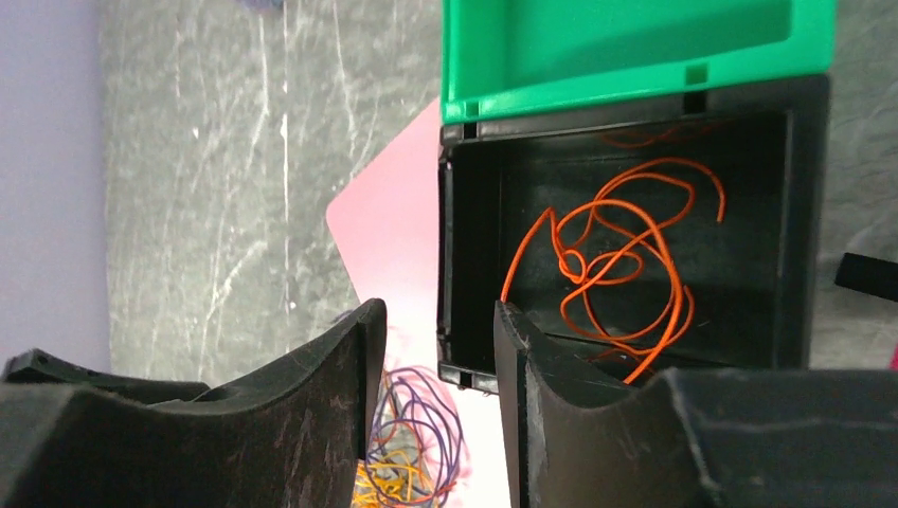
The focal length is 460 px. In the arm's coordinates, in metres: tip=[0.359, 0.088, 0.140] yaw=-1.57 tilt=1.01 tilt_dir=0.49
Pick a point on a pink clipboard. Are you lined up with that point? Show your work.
Pink clipboard: pixel (381, 212)
Spot straight below the gripper: (583, 282)
Offset right in the image ~ -0.160 m
Offset up in the image ~ 0.044 m
Image right, in the arm's axes = (cos(yaw), sin(yaw)) = (cos(-1.57), sin(-1.57)) = (0.001, -1.000)
Image up, in the arm's axes = (-sin(yaw), cos(yaw)) = (1.000, 0.001)
Move = offset right * image right + offset up * image up = -0.160 * (0.001, -1.000) + 0.044 * (1.000, 0.001) = (0.044, 0.160) m
New position = tip + move = (0.359, 0.088) + (0.044, 0.160) = (0.403, 0.248) m
Distance to move = sqrt(0.044**2 + 0.160**2) = 0.166 m
Lined up (within 0.02 m)? 0.166 >= 0.02, so no
